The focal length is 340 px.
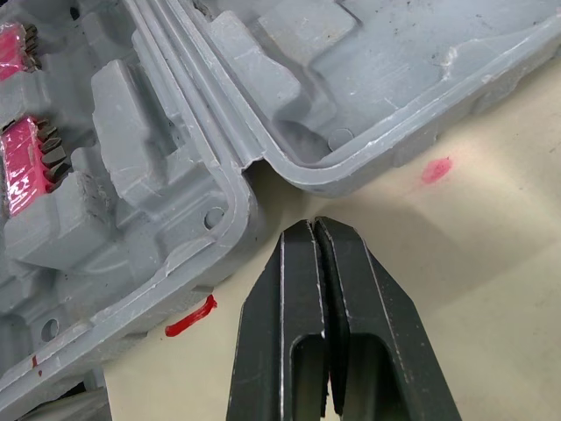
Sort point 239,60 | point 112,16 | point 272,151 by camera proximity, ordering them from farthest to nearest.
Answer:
point 112,16 → point 239,60 → point 272,151

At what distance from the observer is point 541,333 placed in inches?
3.04

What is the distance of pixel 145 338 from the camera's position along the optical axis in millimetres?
111

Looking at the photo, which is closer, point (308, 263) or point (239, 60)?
point (308, 263)

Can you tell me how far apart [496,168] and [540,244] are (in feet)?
0.074

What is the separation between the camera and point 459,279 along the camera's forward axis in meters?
0.088

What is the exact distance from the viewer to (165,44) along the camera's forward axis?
0.407 ft

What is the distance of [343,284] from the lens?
2.58 inches

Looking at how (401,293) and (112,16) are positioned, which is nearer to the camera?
(401,293)

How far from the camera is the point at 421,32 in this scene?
0.347ft

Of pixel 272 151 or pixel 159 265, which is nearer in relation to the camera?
pixel 272 151

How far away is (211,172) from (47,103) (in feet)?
0.358

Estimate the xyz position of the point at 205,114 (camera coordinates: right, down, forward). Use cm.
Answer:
(-2.4, -3.0, 10.5)

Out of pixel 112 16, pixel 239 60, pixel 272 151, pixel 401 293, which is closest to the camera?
pixel 401 293

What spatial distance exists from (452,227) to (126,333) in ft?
0.312

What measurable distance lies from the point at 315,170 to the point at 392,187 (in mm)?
28

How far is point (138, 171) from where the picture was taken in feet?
0.368

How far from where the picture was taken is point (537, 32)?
76mm

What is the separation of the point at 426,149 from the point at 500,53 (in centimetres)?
2.9

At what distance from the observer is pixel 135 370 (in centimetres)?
10.9

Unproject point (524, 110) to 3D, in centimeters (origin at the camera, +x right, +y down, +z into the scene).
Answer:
(6.7, -2.8, 9.4)

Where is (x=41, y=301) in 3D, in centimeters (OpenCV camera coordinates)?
(-8.8, 3.3, 12.3)

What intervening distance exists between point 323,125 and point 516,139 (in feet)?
0.176
